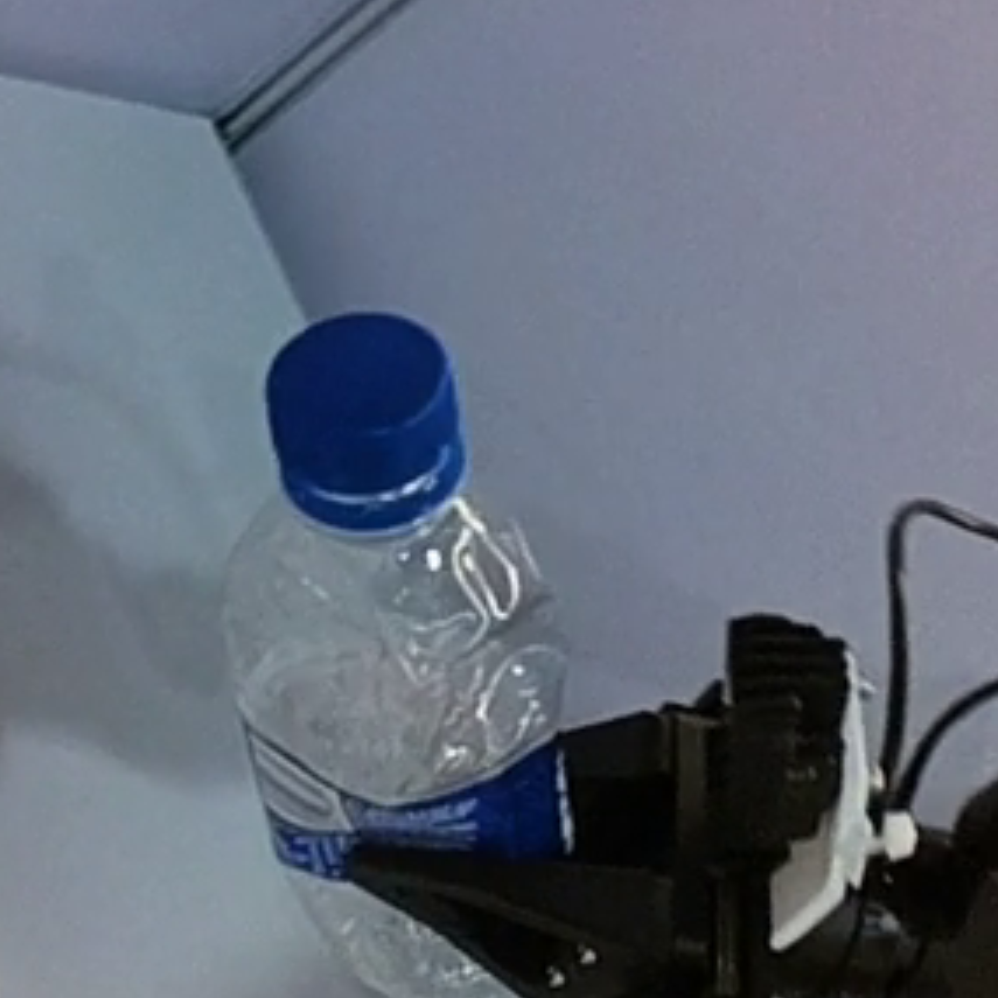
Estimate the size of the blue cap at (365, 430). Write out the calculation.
Physical size ≈ 3.6 cm
Opposite edges: (365, 313), (365, 534)
Apparent size = 534 - 313 = 221 px
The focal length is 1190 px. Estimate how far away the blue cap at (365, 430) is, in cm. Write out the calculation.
Depth = focal length × physical size / apparent size = 1190 × 3.6 / 221 = 19.4 cm
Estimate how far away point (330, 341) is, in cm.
19.1
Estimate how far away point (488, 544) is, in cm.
20.9
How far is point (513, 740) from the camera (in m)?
0.229
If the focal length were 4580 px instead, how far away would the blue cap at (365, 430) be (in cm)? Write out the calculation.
Depth = focal length × physical size / apparent size = 4580 × 3.6 / 221 = 74.6 cm
